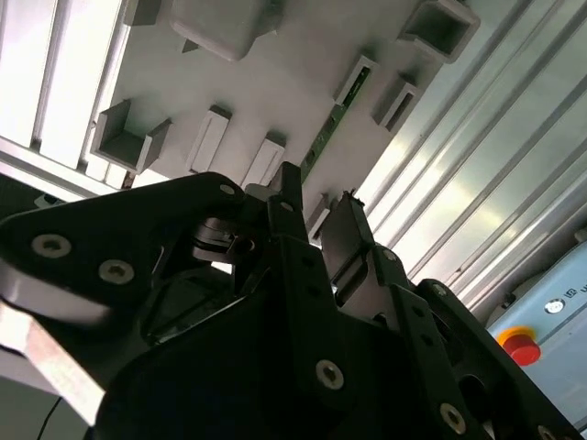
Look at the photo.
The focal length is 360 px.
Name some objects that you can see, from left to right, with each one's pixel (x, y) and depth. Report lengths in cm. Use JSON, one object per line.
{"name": "gray plastic holder", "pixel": [112, 143], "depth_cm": 27.0}
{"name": "gray plastic holder", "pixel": [400, 99], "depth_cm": 24.9}
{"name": "gray plastic holder", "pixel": [441, 29], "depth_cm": 24.0}
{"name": "red emergency stop button", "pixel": [521, 347], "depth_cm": 32.9}

